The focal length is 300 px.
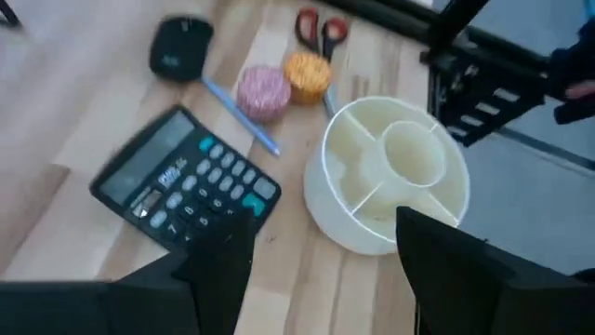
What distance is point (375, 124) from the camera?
1.103ft

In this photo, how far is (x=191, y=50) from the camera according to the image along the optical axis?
0.367m

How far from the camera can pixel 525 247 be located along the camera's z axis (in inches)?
55.06

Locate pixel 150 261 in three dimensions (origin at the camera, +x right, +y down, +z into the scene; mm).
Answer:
(-145, 88, 291)

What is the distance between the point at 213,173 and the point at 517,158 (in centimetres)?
186.2

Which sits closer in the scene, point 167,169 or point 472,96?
point 167,169

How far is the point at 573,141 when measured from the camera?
6.054 ft

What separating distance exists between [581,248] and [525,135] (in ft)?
2.161

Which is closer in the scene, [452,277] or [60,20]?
[452,277]

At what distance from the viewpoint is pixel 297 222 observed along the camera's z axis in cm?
35.0

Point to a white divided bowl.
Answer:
[386, 172]

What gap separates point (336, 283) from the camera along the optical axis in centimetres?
33.2

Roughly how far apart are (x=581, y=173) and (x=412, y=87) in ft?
6.242

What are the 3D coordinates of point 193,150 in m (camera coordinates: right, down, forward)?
(-0.107, -0.020, 0.304)

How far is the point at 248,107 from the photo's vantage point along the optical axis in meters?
0.355

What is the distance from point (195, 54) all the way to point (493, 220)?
1.538 m

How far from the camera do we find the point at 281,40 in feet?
1.512

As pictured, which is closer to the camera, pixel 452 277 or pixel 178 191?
pixel 452 277

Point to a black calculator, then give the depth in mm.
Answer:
(186, 177), 294 mm
